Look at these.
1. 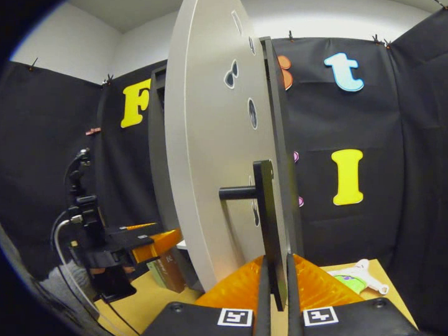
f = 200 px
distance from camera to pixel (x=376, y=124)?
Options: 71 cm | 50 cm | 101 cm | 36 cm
71 cm

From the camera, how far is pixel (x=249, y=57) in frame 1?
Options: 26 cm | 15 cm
26 cm

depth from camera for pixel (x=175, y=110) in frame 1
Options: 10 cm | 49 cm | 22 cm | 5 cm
10 cm

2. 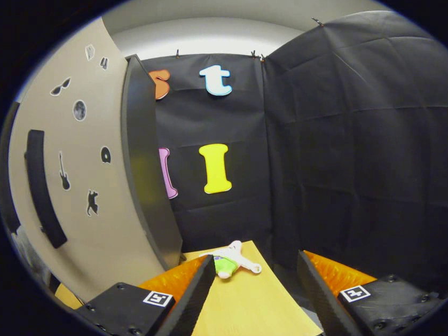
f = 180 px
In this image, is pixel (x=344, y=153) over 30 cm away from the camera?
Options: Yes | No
Yes

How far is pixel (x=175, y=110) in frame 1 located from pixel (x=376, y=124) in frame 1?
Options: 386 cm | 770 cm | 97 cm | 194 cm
97 cm

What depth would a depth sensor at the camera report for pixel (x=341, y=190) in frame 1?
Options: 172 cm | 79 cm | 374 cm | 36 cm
79 cm

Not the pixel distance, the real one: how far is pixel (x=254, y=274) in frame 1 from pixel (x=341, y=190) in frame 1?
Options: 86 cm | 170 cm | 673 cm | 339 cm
86 cm

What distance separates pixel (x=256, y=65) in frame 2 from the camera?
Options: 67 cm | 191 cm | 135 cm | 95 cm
95 cm

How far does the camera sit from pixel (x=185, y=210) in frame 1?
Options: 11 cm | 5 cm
11 cm

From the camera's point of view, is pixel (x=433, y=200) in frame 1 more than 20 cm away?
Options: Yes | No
Yes

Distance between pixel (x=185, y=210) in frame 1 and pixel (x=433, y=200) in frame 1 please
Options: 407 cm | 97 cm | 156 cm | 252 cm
97 cm

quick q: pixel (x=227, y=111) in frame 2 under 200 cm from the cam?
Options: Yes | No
Yes

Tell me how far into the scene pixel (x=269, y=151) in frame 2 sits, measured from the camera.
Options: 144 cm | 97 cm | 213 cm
97 cm

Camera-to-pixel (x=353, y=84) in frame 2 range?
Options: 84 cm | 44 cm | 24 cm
44 cm

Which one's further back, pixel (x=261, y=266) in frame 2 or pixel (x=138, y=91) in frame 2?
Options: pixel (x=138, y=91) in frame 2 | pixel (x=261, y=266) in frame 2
pixel (x=261, y=266) in frame 2

